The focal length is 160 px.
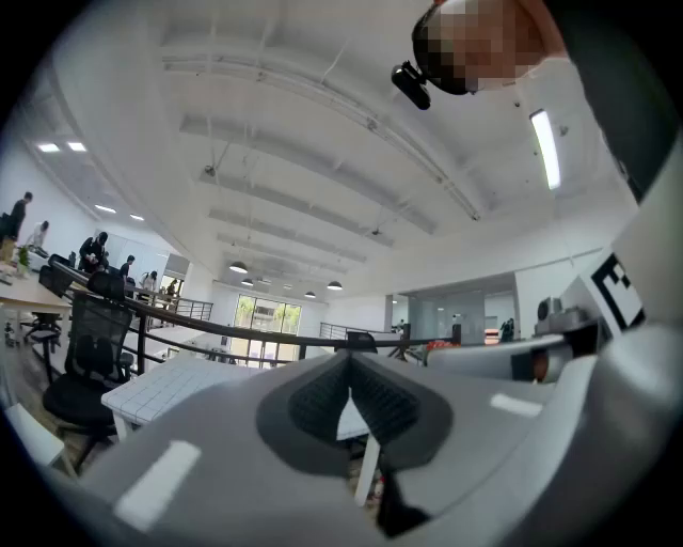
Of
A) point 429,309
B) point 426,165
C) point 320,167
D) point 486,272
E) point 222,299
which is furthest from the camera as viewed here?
point 222,299

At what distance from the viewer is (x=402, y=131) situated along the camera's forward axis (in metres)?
1.57

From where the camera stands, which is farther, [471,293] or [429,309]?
[429,309]

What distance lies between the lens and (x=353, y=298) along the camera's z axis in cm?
620.0

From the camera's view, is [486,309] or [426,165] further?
[486,309]

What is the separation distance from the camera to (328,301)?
7407 millimetres

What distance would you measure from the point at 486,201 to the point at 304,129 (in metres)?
3.43

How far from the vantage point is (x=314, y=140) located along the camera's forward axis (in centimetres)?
200.2

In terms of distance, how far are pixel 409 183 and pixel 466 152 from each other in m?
1.11

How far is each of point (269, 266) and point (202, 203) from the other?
12.065 ft

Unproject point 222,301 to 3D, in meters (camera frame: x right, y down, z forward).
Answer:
(-5.198, 1.229, 5.814)

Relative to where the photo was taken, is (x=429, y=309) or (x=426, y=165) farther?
(x=429, y=309)

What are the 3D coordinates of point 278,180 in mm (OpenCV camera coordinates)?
(-1371, -1898, 2884)

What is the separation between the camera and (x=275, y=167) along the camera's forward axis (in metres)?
2.56

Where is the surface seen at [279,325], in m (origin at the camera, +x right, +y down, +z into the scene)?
(-2.792, 2.220, 6.347)

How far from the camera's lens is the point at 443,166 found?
74.80 inches

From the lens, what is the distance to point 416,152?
1712mm

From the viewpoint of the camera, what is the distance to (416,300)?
5434mm

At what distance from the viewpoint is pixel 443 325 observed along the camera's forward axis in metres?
4.58

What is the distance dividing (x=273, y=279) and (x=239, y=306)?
6.009ft

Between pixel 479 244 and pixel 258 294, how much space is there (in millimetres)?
7563

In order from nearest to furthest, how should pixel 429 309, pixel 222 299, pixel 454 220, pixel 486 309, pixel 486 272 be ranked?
pixel 486 272, pixel 454 220, pixel 486 309, pixel 429 309, pixel 222 299

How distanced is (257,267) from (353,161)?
5.98m
